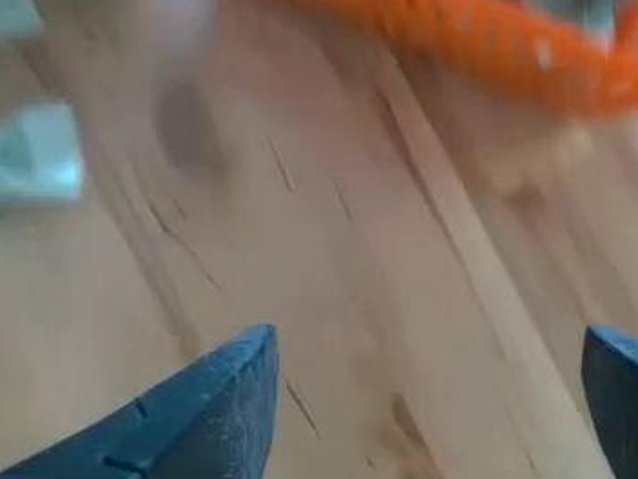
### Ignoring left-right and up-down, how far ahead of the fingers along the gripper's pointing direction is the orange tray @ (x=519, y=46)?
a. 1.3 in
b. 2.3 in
b. 2.3 in

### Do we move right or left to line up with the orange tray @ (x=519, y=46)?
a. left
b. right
b. right

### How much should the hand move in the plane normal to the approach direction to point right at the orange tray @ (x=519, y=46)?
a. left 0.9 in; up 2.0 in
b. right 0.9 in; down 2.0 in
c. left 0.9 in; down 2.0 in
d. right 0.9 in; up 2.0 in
d. right 0.9 in; up 2.0 in

